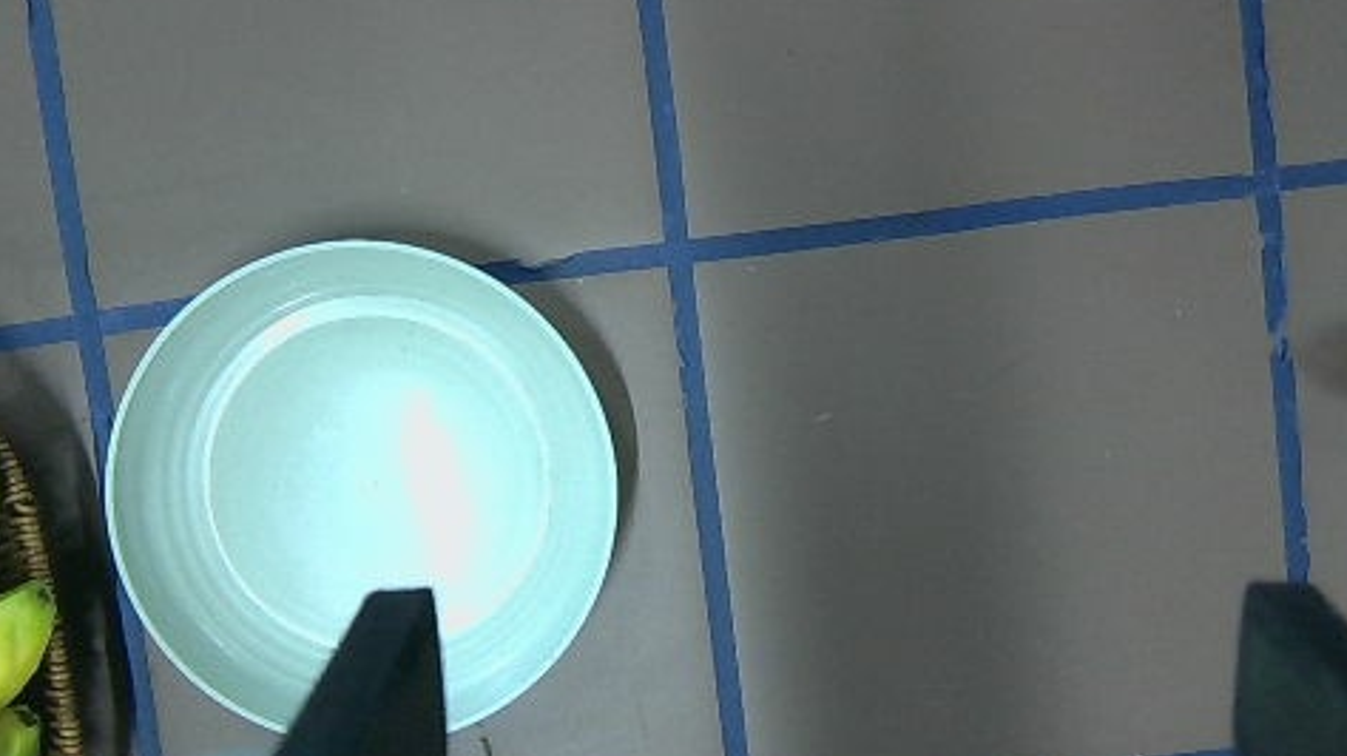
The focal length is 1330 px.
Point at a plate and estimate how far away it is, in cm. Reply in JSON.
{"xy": [356, 419], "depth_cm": 52.5}
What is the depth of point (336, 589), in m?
0.53
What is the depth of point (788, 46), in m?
0.52
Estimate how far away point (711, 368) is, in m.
0.53
